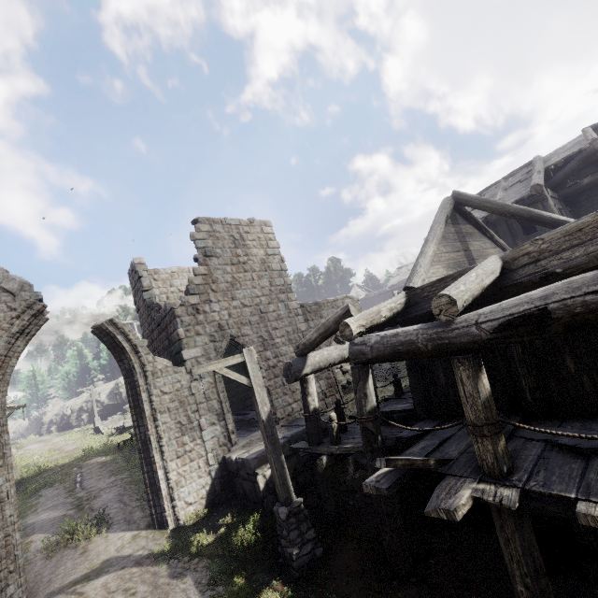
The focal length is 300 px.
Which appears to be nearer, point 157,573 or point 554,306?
point 554,306

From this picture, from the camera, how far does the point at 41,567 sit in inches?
340

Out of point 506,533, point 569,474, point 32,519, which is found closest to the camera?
point 569,474

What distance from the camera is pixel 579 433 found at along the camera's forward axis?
4359mm

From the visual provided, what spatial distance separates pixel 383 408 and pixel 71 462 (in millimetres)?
22132

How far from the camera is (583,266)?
15.5 ft

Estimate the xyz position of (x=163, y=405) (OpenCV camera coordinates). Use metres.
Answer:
(-4.60, 3.64, 10.18)

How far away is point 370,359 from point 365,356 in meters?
0.11

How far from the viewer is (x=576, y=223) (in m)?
4.85

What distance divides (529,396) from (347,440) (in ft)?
12.6

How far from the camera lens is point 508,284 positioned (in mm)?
5605

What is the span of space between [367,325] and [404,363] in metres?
14.4

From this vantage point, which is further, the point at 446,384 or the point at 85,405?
the point at 85,405

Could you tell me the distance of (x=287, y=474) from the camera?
6809 mm

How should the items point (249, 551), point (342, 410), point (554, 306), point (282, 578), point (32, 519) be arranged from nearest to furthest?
point (554, 306)
point (282, 578)
point (249, 551)
point (342, 410)
point (32, 519)

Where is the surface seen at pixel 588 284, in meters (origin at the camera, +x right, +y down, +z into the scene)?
(3.05, -0.15, 3.16)

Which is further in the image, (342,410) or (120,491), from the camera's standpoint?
(120,491)

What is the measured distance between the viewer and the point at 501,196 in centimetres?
1842

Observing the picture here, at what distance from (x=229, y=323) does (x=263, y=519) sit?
696cm

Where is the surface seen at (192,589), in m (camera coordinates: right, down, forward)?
(-2.29, 6.20, 6.39)

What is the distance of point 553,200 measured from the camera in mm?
16344

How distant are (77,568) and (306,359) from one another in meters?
8.51

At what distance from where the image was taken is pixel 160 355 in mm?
13695
